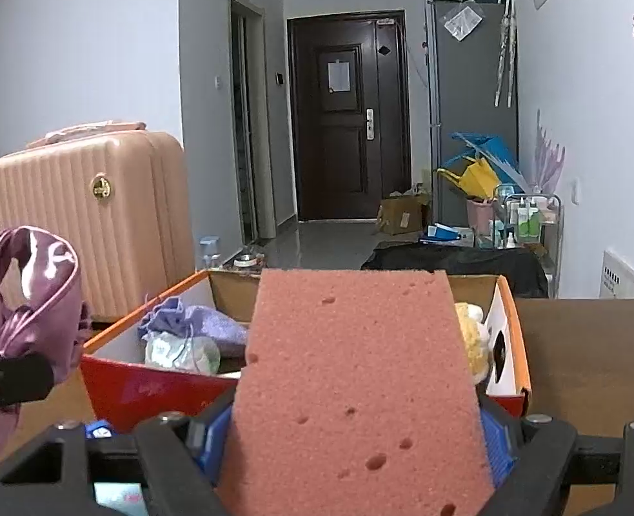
Looking at this photo, what's the depth of the point at (203, 230)? In m, please. -> 3.06 m or so.
Give an estimate of the distance between the point at (251, 41) and the point at (26, 31). In m, please. -> 1.94 m or so.
Say which is nearer to the lens: the point at (68, 264) or the point at (478, 157). -> The point at (68, 264) is nearer the lens.
Which is nearer in depth, the point at (437, 192) or the point at (412, 323)? -> The point at (412, 323) is closer.
Roughly how far is the point at (412, 323) from the point at (437, 192) in the actual scene? In m, please. -> They're about 2.97 m apart.
Distance of the point at (26, 31) from the lens? In m, please. -> 2.72 m or so.
What's the depth to the point at (251, 41)? In m, please. -> I'd estimate 3.89 m.
